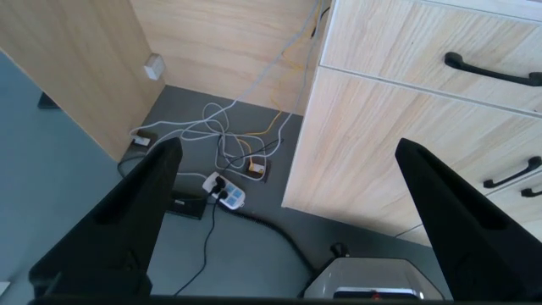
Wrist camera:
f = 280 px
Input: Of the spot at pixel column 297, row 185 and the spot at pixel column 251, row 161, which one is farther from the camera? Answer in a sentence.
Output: That's the spot at pixel column 251, row 161.
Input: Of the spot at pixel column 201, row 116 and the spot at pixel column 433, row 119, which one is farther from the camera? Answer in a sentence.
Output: That's the spot at pixel column 201, row 116.
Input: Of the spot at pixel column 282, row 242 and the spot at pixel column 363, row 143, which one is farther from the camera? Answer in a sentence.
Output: That's the spot at pixel column 282, row 242.
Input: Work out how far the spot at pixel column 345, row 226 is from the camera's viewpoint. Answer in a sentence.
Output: I'd estimate 41.6 in.
